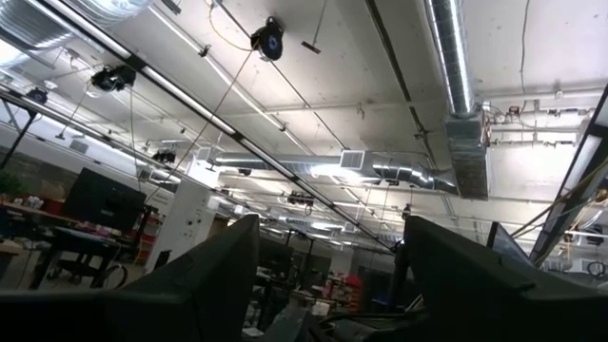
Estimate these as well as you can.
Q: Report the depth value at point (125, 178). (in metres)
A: 5.12 metres
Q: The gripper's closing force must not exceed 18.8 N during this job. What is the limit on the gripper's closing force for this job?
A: 18.8 N
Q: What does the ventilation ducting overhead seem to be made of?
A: It seems to be made of shiny silver sheet metal.
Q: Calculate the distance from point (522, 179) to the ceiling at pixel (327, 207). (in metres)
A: 2.70 metres
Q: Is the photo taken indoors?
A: Yes, it is indoors.
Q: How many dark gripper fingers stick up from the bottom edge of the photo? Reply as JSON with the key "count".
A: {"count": 2}
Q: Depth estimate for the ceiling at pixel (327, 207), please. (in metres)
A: 5.06 metres
